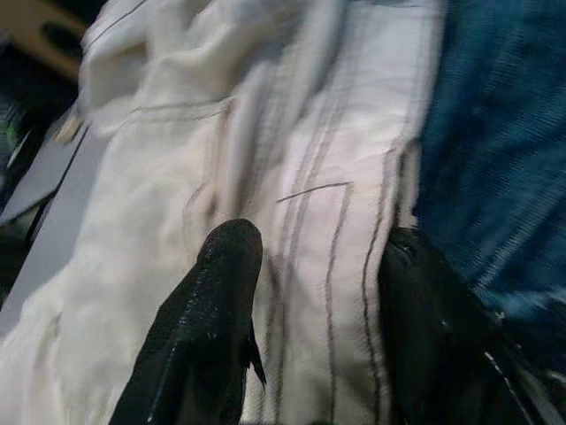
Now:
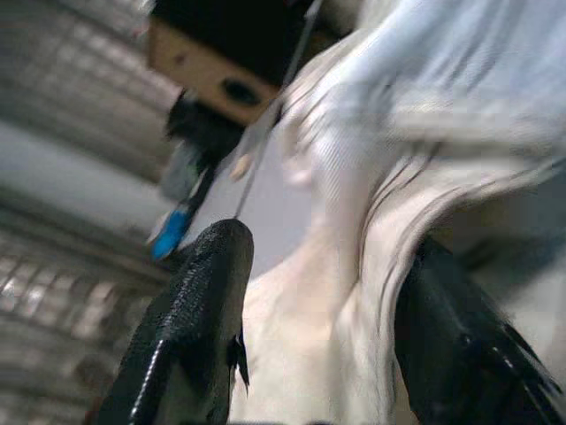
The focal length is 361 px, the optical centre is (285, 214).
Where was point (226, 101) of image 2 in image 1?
[49, 49]
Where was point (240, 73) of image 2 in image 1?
[65, 16]
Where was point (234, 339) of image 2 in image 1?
on the gripper
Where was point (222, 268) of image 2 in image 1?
on the gripper
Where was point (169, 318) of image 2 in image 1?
on the gripper
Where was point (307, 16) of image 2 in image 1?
out of view
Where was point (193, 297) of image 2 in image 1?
on the gripper
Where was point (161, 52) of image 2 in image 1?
out of view
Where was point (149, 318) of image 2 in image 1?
on the gripper
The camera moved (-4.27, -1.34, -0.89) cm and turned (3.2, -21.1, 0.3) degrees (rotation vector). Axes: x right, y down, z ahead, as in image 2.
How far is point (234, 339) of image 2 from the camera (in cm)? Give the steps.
In image 1: it moves with the camera, so can't triangulate
Estimated depth ~ 7.0 cm
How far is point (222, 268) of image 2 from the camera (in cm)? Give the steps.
In image 1: it moves with the camera, so can't triangulate
Estimated depth ~ 7.3 cm
